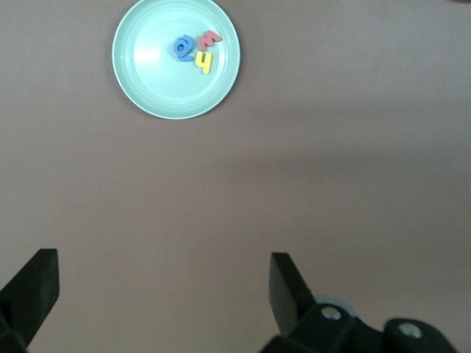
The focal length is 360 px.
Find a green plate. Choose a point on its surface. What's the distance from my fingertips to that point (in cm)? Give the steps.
Where the fingertips would meet: at (165, 270), depth: about 16.4 cm
Green plate: at (157, 83), depth: about 58.6 cm
Ahead = object depth - fingertip depth = 58.6 - 16.4 = 42.2 cm
Right of the fingertips: about -3.9 cm
Down from the fingertips: about -14.5 cm
Straight-line distance = sqrt(ahead^2 + right^2 + down^2) = sqrt(42.2^2 + (-3.9)^2 + (-14.5)^2) = 44.8 cm
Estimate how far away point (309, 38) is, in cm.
58.0
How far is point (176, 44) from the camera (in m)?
0.56
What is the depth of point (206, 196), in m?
0.62
